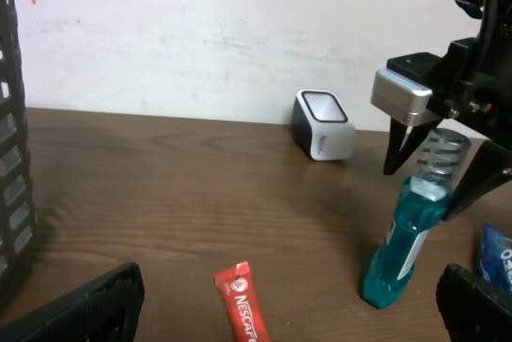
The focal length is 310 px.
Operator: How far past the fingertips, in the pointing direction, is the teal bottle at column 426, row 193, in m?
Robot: 0.138 metres.
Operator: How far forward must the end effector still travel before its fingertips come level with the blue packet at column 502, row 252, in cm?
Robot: 19.2 centimetres.
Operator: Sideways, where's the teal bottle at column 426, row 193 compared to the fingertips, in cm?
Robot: Right by 10.8 centimetres.
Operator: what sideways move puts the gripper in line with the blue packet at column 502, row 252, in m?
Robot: Right by 0.235 metres.
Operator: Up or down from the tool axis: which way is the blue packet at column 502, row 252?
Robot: Down.
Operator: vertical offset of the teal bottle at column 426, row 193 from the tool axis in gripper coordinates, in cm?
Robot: Down by 4.9 centimetres.
